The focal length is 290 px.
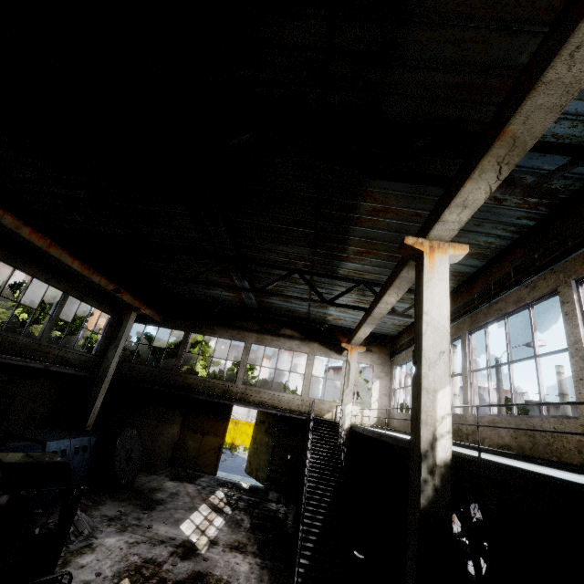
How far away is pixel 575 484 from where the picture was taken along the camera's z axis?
2562mm

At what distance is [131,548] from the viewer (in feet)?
25.6

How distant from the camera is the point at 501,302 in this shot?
8.08 metres

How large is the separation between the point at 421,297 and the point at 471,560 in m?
8.12

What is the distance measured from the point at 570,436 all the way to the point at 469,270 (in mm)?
5594

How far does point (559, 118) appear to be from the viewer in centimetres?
497

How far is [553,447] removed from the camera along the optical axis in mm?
5723

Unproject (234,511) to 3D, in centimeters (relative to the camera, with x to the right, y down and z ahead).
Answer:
(-231, 887, 1180)

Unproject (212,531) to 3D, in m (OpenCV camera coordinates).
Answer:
(-2.65, 7.96, 9.70)

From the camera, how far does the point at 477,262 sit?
9.25m

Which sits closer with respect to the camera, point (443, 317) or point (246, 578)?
point (443, 317)

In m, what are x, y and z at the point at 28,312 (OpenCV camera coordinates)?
(-17.41, 1.36, 19.31)

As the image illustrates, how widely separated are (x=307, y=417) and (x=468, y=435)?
790 centimetres

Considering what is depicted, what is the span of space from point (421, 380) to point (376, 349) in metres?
14.0

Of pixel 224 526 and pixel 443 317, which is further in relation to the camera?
pixel 224 526

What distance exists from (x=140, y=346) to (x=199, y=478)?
422 inches

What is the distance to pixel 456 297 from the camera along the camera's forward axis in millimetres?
10758

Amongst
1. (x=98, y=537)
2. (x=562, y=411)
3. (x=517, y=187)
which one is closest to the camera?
(x=517, y=187)

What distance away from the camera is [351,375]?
14.6m

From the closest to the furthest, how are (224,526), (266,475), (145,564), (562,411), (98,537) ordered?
(145,564) → (98,537) → (224,526) → (266,475) → (562,411)

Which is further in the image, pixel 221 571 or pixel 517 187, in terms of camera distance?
pixel 221 571

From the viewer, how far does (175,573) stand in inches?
282

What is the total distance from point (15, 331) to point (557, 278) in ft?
81.8
